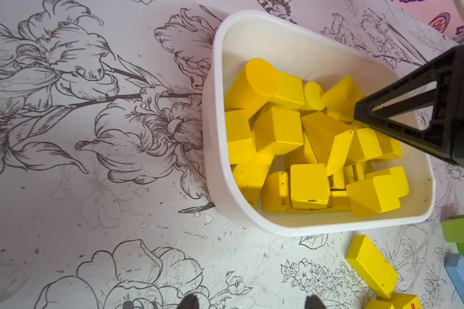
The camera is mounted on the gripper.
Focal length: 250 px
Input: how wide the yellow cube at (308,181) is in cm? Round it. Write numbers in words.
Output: three centimetres
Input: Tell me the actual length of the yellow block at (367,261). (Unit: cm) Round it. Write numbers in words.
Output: seven centimetres
